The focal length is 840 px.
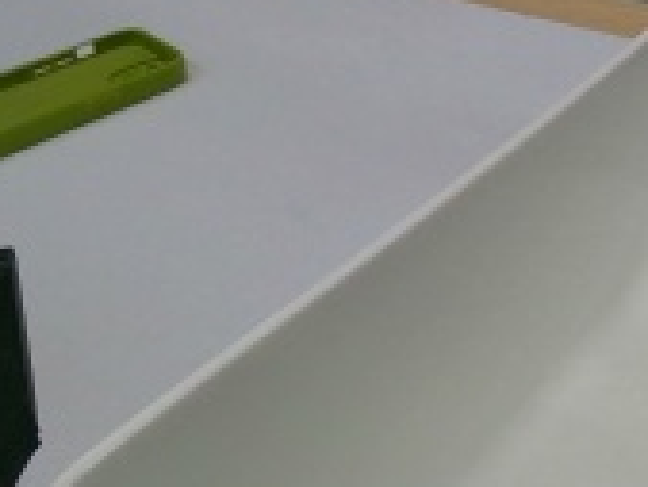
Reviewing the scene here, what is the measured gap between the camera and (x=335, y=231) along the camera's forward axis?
332 mm

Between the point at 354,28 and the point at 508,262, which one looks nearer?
the point at 508,262

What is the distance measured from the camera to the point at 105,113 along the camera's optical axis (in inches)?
17.45

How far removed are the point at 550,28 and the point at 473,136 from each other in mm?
126

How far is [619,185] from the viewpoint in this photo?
0.241m

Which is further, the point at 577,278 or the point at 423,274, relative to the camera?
the point at 577,278

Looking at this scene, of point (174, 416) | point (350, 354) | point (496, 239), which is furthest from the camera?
point (496, 239)

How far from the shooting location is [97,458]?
0.130 metres

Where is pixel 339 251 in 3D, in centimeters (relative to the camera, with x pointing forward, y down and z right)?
(32.0, 0.3, 0.6)

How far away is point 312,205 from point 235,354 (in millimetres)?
208

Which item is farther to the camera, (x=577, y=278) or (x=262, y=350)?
(x=577, y=278)

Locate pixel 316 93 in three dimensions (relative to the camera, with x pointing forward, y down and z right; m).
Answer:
(0.433, -0.078, -0.004)

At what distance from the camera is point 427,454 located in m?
0.205

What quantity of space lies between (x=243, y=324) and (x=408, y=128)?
0.471 feet

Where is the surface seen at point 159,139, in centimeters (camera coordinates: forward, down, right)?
(41.3, -5.1, -8.1)

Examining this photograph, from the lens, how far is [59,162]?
0.409 meters

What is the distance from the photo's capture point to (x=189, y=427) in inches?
5.56

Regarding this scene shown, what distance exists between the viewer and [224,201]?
36.0cm

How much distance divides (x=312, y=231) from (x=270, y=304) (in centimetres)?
4.5

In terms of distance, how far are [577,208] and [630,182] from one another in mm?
34

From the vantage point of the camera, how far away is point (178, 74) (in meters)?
0.460

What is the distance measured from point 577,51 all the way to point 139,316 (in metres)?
0.271

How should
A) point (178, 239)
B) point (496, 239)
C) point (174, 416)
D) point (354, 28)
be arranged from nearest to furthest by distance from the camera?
point (174, 416)
point (496, 239)
point (178, 239)
point (354, 28)
